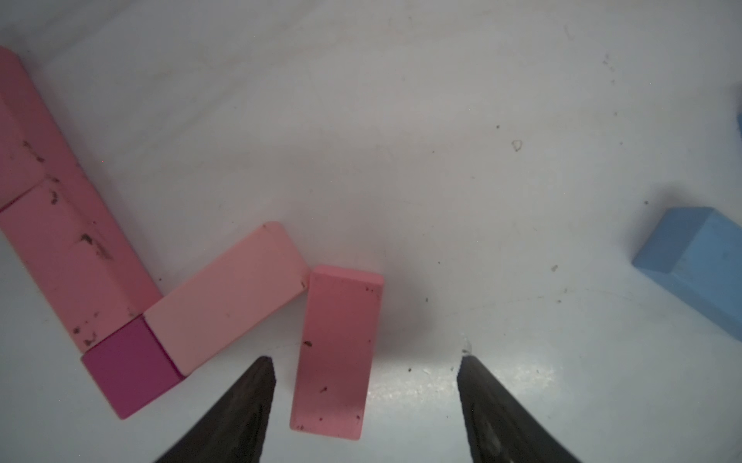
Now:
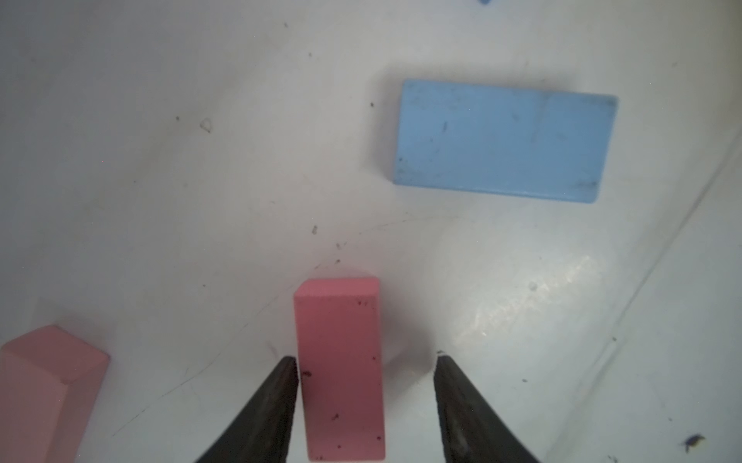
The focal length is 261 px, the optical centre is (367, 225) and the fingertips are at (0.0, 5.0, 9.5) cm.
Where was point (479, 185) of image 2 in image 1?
[726, 306]
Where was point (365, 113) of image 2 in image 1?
[637, 206]
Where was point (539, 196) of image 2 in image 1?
out of view
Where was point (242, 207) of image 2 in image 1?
[506, 221]
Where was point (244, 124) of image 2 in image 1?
[545, 161]
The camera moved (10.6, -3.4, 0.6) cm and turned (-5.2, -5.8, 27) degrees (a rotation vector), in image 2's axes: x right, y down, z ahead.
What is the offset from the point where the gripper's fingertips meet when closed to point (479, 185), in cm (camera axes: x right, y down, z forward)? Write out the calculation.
In image 1: (726, 306)
Lens distortion: small
Corrected for the turn = (726, 306) rotated by (5.2, 5.8, -27) degrees = (809, 86)
Disparity in x = 809 - 479 = 330 px
Pixels from centre = 809 - 367 = 442 px
Depth = (focal length * move right - pixels from centre * move ahead) / disparity = (261 * 10.6 - 442 * 0.6) / 330 = (2766.6 - 265.2) / 330 = 2501.4 / 330 = 7.6 cm
Right of the camera = (x - centre x) * depth / focal length = (479 - 367) * 7.6 / 261 = 3.3 cm
Down from the camera = (y - centre y) * depth / focal length = (185 - 225) * 7.6 / 261 = -1.2 cm
From the fingertips = (right, down, depth) - fingertips = (3.3, -1.2, 7.6) - (0.0, 5.0, 9.5) = (3.3, -6.2, -1.9) cm
If I closed now, would that point be between the fingertips? no
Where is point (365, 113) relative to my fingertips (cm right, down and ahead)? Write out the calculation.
In image 1: (637, 206)
Lens distortion: small
Corrected for the turn = (637, 206) rotated by (5.2, 5.8, -27) degrees = (657, 32)
Disparity in x = 657 - 365 = 292 px
Pixels from centre = 657 - 367 = 290 px
Depth = (focal length * move right - pixels from centre * move ahead) / disparity = (261 * 10.6 - 290 * 0.6) / 292 = (2766.6 - 174) / 292 = 2592.6 / 292 = 8.9 cm
Right of the camera ≈ -0.1 cm
Down from the camera ≈ -3.6 cm
From the fingertips = (right, down, depth) - fingertips = (-0.1, -3.6, 8.9) - (0.0, 5.0, 9.5) = (-0.1, -8.6, -0.6) cm
If I closed now, would that point be between the fingertips? no
